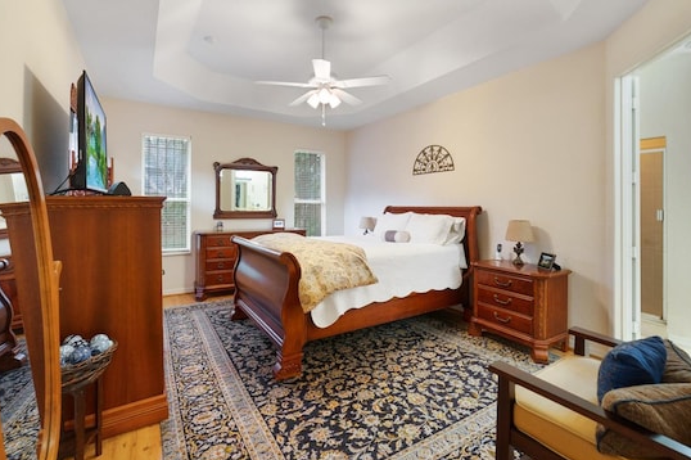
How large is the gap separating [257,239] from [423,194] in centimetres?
228

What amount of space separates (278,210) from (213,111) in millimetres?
1777

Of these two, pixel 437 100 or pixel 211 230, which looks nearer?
pixel 437 100

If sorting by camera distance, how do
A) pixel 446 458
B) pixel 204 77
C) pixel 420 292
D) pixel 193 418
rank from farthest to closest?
pixel 204 77 → pixel 420 292 → pixel 193 418 → pixel 446 458

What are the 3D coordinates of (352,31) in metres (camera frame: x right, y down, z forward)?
(0.07, -1.94, 3.14)

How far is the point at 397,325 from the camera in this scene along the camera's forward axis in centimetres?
358

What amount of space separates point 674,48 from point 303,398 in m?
3.30

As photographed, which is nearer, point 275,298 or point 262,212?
point 275,298

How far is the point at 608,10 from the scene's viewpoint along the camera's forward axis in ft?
7.40

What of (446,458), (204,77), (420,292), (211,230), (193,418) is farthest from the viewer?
(211,230)

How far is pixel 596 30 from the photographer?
252cm

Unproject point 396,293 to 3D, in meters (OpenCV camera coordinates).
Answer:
(0.47, 0.58, 3.10)

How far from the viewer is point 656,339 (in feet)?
4.43

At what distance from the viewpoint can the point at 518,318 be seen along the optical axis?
2920mm

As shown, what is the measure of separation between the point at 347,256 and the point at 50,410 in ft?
6.27

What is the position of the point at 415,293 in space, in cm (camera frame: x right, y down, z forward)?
(69, 61, 328)

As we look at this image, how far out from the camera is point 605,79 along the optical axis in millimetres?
2662

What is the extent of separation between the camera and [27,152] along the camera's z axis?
1.16m

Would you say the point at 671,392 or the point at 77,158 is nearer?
the point at 671,392

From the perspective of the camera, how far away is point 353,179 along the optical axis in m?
5.97

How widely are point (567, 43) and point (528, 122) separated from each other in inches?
29.2

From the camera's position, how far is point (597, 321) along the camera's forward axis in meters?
2.82

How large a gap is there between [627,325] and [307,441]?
2651mm
